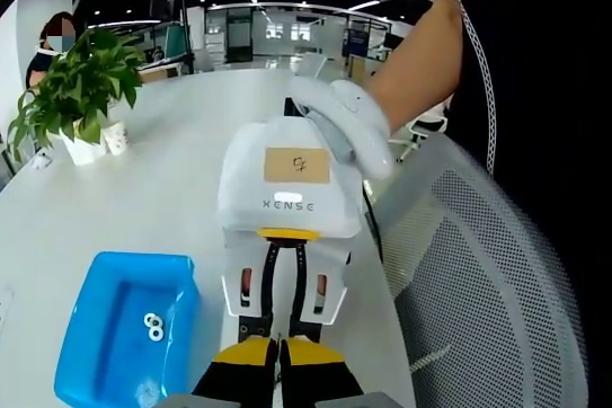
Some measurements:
1. real length of the tan label? Tell me briefly.
Judging from the image, the tan label is about 2.5cm long.
